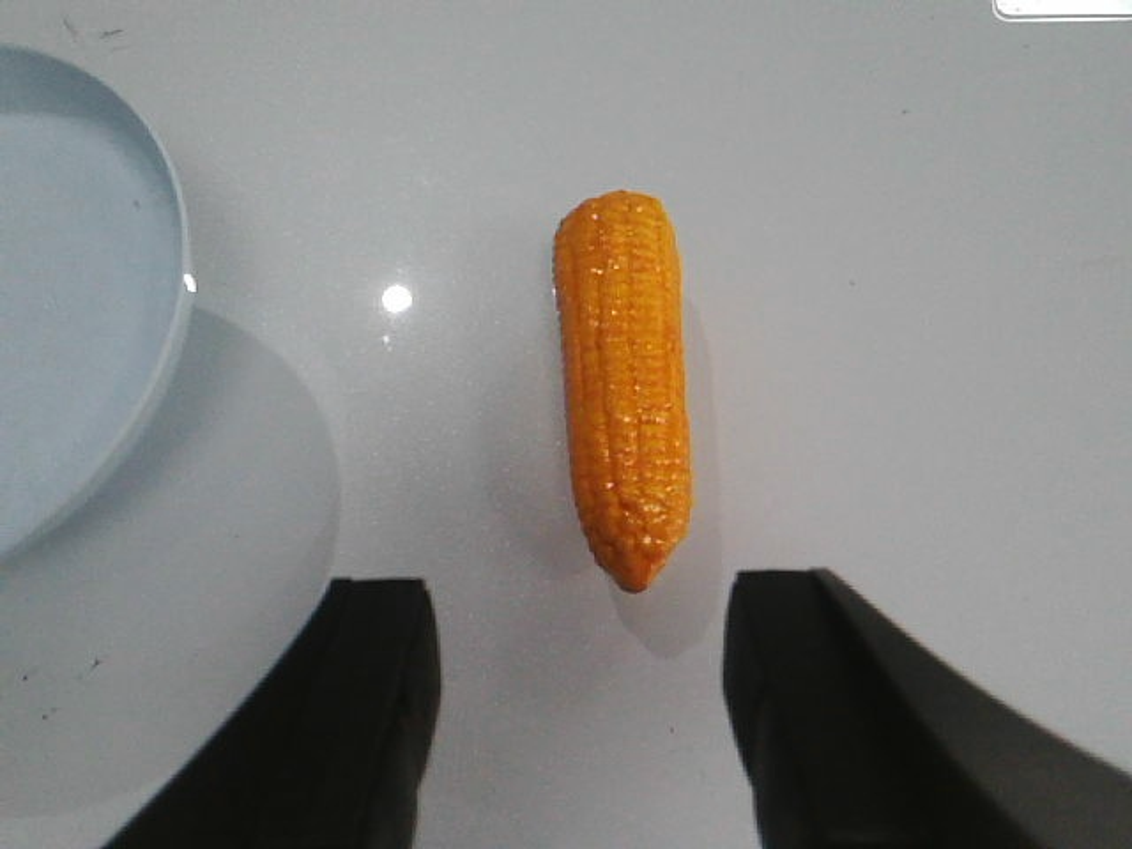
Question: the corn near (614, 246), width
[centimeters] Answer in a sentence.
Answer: To grasp the corn near (614, 246), the gripper must open about 3.7 centimeters.

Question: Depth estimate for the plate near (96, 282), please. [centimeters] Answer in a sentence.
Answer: The estimated depth of the plate near (96, 282) from the camera is 34.2 centimeters.

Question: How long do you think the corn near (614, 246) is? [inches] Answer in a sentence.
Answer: Along its longest axis, the corn near (614, 246) measures 5.2 inches.

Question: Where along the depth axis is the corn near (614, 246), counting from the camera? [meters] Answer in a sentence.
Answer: The camera is separated from the corn near (614, 246) by 0.285 meters.

